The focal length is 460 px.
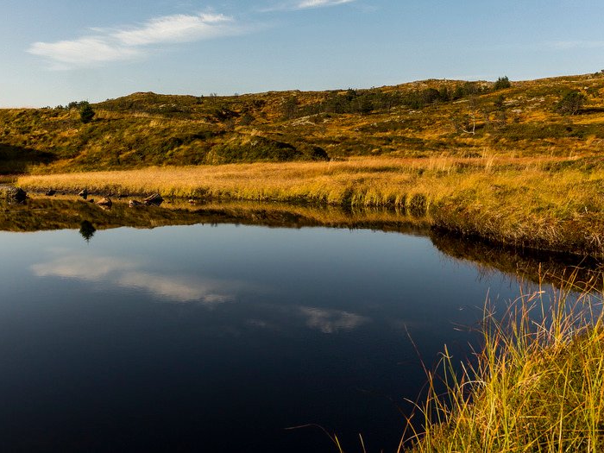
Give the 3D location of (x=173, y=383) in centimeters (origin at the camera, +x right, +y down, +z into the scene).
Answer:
(-212, 258, 751)

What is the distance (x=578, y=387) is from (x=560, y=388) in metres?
0.17

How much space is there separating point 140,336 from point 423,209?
753 inches

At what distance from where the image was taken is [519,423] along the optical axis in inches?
165

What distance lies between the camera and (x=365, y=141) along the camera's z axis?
220ft

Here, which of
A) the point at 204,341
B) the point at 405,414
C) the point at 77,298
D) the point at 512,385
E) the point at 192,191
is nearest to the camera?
the point at 512,385

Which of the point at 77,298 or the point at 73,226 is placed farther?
the point at 73,226

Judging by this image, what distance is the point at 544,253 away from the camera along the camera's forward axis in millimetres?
14537

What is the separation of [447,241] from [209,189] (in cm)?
2068

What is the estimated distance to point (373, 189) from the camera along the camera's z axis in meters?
28.3

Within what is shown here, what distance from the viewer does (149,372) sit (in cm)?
793

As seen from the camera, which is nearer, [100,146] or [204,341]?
[204,341]

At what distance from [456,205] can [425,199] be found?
19.3 ft

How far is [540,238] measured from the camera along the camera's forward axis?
1492 cm

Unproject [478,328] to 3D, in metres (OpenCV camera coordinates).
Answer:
(3.51, 2.02, 9.09)

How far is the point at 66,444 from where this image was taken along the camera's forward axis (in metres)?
6.00

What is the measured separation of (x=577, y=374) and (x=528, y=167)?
24804mm

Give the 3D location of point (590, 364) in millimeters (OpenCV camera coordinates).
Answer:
(3075, 1470, 4873)

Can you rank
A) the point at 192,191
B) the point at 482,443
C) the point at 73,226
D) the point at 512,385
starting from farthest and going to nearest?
the point at 192,191
the point at 73,226
the point at 512,385
the point at 482,443

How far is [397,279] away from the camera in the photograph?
13161mm

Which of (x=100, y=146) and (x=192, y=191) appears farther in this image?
(x=100, y=146)

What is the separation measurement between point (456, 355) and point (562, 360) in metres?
2.81

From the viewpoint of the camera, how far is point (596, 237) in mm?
13461
